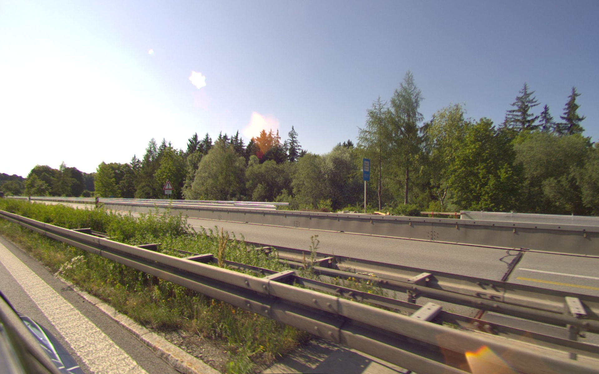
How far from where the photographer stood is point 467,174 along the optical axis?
1743 cm

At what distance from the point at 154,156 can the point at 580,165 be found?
4888 centimetres

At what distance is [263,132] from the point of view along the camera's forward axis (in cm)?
7990

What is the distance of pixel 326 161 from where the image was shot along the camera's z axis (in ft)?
136

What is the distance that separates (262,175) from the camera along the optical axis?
52016 mm

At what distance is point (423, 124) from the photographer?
76.1 feet

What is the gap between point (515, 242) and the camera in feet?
28.9

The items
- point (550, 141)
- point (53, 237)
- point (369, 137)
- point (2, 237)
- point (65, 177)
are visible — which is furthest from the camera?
point (65, 177)

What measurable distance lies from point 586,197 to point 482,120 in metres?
17.6

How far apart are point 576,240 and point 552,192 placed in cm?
2104

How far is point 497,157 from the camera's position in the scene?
16.6m

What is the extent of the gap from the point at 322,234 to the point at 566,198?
76.8 ft

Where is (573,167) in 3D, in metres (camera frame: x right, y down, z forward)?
(23.33, -1.47, 26.06)

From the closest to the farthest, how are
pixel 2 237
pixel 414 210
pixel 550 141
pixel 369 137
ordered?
pixel 2 237, pixel 414 210, pixel 369 137, pixel 550 141

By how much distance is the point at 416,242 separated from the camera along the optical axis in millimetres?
10169

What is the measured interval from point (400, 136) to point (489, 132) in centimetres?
607

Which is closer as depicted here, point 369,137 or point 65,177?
point 369,137

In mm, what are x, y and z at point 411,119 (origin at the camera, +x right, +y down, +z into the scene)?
(8620, -4796, 23077)

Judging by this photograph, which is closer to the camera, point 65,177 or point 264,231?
point 264,231

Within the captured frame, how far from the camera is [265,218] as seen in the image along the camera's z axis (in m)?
15.6

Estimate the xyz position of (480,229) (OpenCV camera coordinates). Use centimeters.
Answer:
(557, 128, 935)

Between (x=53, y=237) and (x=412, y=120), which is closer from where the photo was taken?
(x=53, y=237)

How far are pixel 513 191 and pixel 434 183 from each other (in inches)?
203
